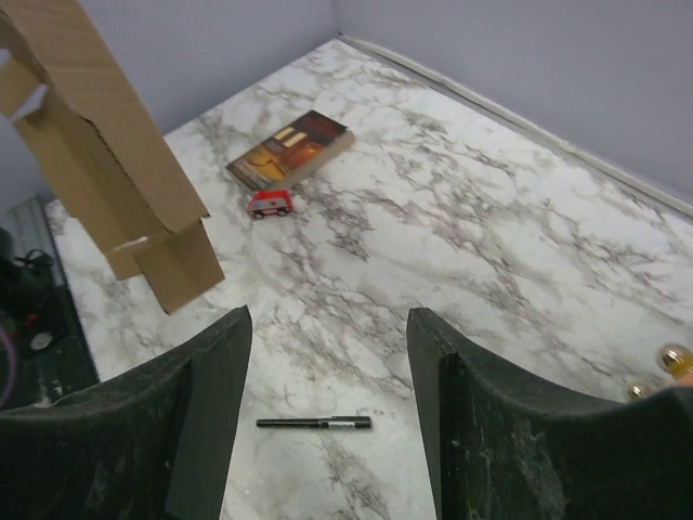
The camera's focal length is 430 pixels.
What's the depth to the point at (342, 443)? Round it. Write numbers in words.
Forty-five centimetres.

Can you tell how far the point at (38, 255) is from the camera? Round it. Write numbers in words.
Seventy-three centimetres.

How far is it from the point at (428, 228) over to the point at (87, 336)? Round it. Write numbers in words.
Fifty-one centimetres.

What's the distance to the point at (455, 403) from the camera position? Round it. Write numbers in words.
Nine centimetres.

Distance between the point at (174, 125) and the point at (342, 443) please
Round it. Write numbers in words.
Seventy-six centimetres.

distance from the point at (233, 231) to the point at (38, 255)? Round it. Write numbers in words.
Thirty-six centimetres.

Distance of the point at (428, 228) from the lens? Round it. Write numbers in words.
Fifty-nine centimetres.

